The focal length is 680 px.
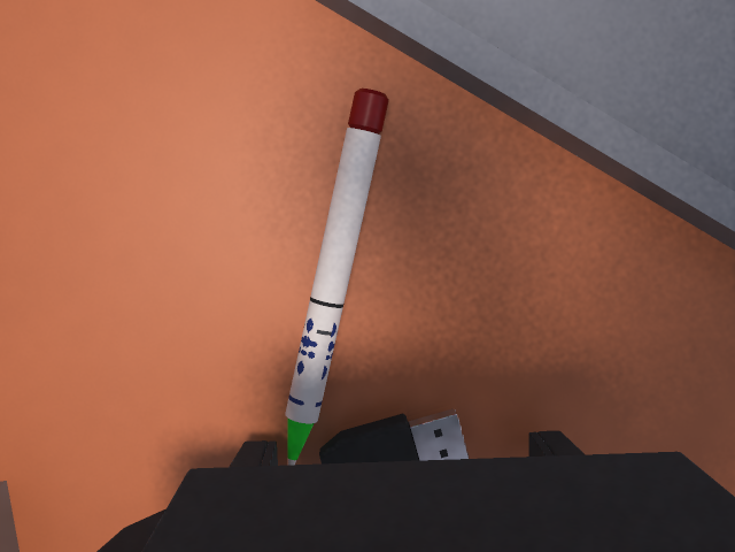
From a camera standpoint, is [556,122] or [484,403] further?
[484,403]

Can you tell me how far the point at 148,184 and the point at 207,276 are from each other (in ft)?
0.084

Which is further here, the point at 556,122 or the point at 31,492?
the point at 31,492

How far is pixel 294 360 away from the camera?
16.7 centimetres

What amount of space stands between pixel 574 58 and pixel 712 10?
34 millimetres

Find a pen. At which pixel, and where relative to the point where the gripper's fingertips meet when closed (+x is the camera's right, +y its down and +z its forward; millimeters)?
(334,266), offset (-16, -47, -7)

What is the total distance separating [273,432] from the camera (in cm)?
16.9

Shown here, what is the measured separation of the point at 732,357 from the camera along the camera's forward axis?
0.563 feet

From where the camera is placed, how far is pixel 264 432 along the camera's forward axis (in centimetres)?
16.9

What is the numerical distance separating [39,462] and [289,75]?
0.112 metres

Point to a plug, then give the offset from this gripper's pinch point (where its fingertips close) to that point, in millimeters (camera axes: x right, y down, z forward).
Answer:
(399, 441), offset (-1, -5, -2)

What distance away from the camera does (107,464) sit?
0.553 feet

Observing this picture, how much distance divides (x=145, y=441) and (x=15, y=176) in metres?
0.070

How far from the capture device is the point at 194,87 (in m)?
0.159

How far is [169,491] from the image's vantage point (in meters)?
0.170

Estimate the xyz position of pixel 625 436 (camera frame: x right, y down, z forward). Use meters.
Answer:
(0.065, 0.041, 0.173)

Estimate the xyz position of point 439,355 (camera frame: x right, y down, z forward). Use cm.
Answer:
(1.8, 2.0, 16.9)

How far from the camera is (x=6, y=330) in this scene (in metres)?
0.164
